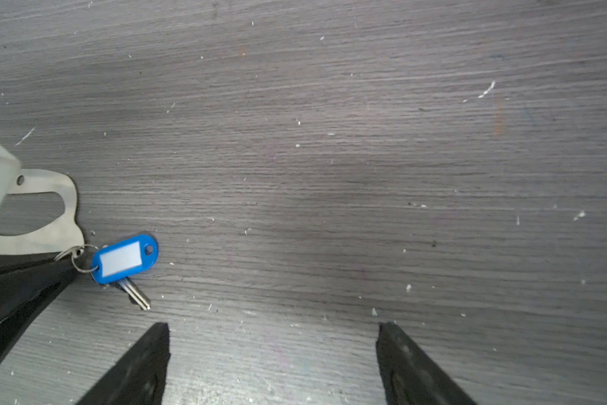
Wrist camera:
the blue key tag depth from viewpoint ... 7.0 in.
width of the blue key tag ... 0.9 in.
Distance (the blue key tag at (127,257), the silver key at (127,285)) ... 0.7 in.
the blue key tag estimated length ... 1.7 in.
